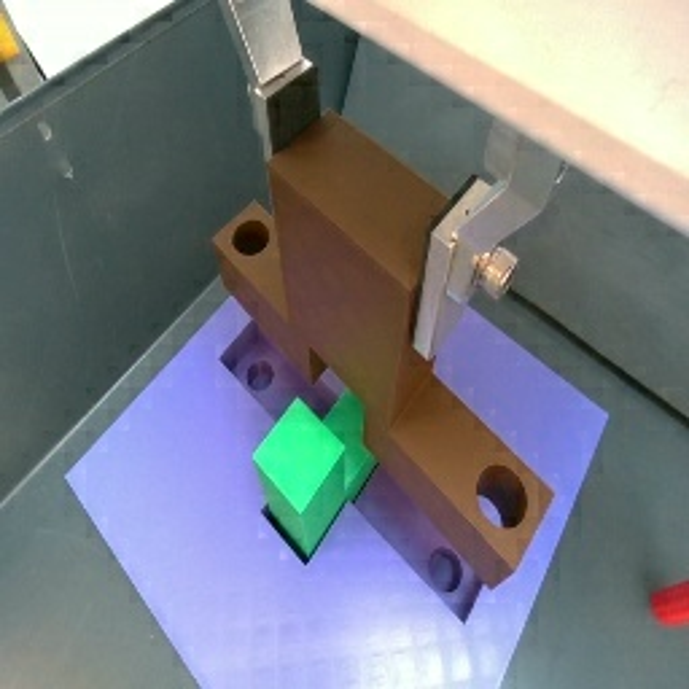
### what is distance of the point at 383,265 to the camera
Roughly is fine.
12 centimeters.

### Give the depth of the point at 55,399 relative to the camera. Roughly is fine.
29 centimeters.

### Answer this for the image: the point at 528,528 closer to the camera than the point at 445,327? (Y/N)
N.

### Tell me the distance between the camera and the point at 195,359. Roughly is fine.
27 centimeters.

